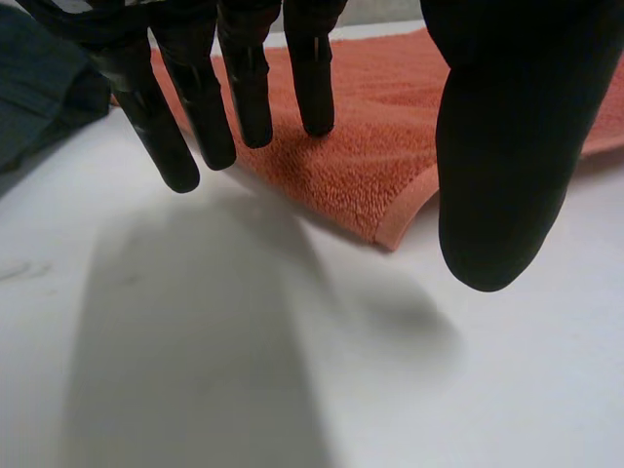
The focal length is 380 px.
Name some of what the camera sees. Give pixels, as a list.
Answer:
- orange towel [370, 160]

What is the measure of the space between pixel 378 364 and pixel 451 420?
0.026m

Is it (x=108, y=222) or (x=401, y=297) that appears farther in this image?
(x=108, y=222)

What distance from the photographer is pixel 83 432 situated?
4.09 inches

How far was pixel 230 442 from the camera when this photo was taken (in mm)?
101

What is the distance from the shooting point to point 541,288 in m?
0.146

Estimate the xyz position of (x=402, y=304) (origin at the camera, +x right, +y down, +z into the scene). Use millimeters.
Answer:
(32, 24, 139)

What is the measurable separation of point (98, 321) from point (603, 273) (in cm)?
19.3

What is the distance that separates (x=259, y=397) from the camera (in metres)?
0.111

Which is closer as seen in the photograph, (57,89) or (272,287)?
(272,287)

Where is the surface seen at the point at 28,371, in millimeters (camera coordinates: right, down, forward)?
(-88, 42, 118)

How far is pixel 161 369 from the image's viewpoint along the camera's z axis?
0.118 m

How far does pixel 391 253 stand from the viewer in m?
0.159

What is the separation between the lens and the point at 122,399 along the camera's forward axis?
0.363 feet

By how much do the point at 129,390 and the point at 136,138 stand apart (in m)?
0.200

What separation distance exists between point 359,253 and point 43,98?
0.727 feet

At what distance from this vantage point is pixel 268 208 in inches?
7.25

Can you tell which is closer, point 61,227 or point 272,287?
point 272,287
